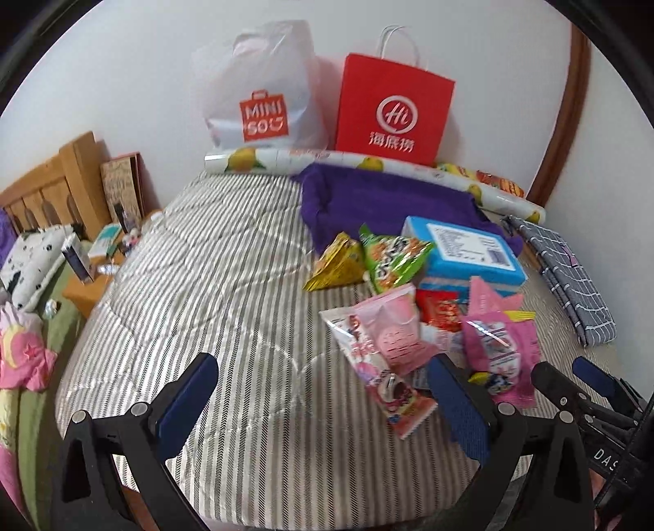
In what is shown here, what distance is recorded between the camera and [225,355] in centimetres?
19.7

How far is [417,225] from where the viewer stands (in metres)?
0.27

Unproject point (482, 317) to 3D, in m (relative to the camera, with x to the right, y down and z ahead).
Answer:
(0.141, 0.029, 0.188)

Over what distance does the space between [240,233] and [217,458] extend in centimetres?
26.8

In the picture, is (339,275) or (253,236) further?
(253,236)

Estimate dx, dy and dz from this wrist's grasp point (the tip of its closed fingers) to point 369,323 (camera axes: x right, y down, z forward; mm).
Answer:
(40, -1, 77)

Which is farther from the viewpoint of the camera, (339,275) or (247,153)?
(247,153)

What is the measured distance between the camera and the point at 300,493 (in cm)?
12.8

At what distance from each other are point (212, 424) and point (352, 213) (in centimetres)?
33.5

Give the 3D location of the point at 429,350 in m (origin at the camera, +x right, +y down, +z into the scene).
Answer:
(0.089, 0.055, 0.190)

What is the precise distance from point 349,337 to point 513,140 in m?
0.77

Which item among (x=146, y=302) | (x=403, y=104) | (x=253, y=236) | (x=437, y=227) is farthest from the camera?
(x=403, y=104)

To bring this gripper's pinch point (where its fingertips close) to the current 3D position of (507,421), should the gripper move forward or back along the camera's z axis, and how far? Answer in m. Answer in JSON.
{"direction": "back", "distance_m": 0.076}

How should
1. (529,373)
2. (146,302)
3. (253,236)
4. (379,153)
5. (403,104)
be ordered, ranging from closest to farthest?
(529,373)
(146,302)
(253,236)
(403,104)
(379,153)

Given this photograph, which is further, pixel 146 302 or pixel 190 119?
pixel 190 119

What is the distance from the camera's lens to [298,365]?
0.656 feet

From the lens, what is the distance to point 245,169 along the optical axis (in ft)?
1.43

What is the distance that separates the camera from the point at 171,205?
1.194 feet

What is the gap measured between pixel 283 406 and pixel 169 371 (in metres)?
0.10

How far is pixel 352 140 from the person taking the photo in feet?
1.51

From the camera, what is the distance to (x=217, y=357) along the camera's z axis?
19.4 centimetres

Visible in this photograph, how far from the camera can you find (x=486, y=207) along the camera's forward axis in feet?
1.61

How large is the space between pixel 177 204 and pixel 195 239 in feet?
0.42

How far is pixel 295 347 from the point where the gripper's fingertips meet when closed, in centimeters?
8.6

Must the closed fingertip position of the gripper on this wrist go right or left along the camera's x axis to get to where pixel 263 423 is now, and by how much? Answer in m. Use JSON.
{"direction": "left", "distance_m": 0.043}

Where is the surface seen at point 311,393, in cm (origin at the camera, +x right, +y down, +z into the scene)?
(-0.8, 8.6, 18.4)

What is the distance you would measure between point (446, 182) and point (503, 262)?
284 millimetres
